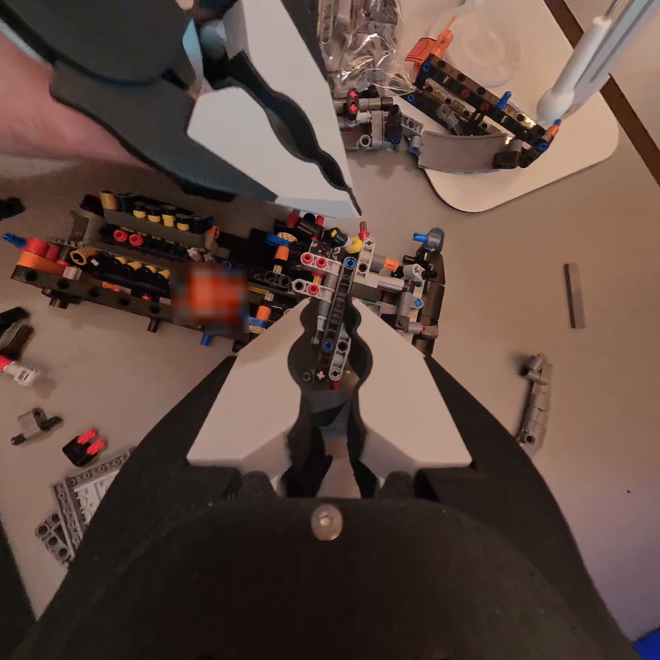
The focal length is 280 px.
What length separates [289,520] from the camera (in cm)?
4.9

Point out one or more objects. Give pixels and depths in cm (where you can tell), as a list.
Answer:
- long Lego car chassis [143,250]: 15.5 cm
- grey link [535,400]: 18.3 cm
- black beam [339,303]
- grey plate [71,507]: 14.8 cm

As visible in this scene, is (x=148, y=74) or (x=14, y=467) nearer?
(x=148, y=74)

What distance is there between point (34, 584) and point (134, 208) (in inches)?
8.30

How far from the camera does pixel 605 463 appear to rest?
0.615 ft

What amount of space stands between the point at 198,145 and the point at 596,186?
0.942ft

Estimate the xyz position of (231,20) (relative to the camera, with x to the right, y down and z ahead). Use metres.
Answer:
(-0.036, -0.112, 0.100)

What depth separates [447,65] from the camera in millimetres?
187

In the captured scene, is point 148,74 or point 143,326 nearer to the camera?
point 148,74

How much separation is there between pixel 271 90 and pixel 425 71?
0.148 metres

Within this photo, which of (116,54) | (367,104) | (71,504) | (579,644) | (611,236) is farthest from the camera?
(611,236)

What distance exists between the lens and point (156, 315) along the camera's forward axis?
0.499 ft

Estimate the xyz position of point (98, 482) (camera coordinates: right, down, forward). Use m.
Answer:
(-0.129, 0.085, 0.155)

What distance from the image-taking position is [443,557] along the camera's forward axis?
45mm

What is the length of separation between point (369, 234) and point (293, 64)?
0.103 metres

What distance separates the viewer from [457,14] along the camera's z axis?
0.718 feet

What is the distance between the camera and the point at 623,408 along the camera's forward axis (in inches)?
7.65

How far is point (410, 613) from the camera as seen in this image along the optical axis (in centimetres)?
4.0
